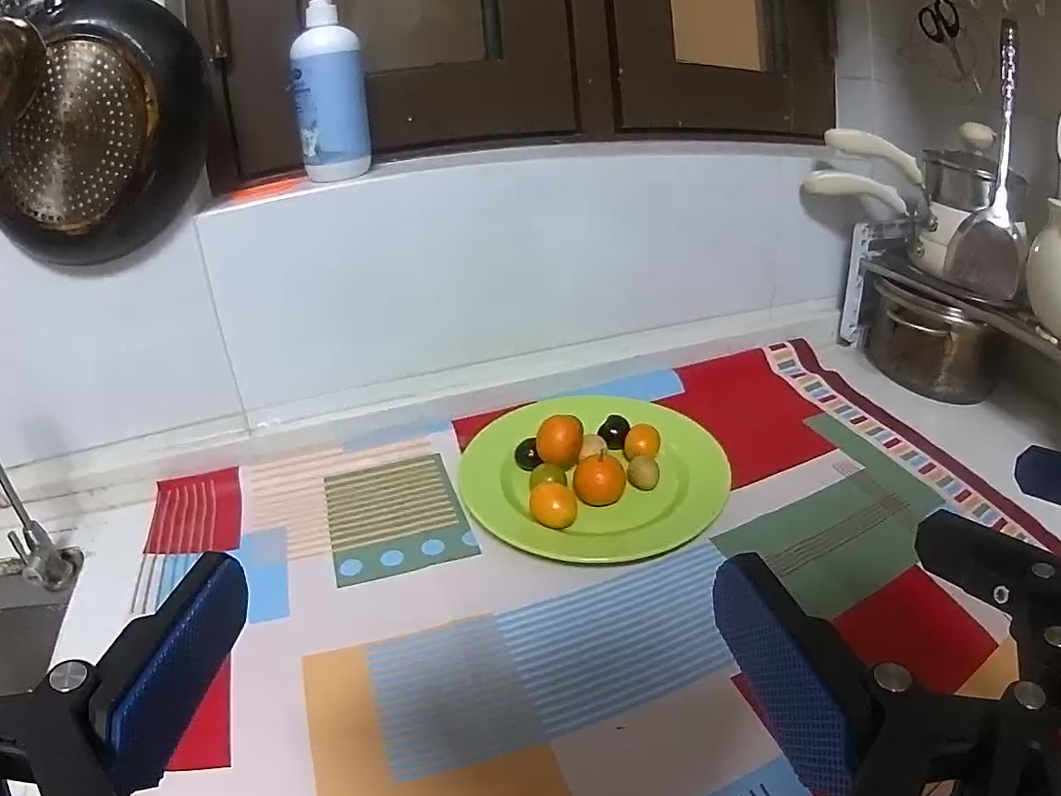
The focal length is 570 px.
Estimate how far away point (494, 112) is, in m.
0.492
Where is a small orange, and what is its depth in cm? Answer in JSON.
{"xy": [550, 500], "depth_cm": 39.5}
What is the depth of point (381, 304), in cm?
48.0
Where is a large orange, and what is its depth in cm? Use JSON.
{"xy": [561, 432], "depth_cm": 43.7}
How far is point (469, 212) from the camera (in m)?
0.464
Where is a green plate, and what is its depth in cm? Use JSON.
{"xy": [659, 520], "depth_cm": 39.3}
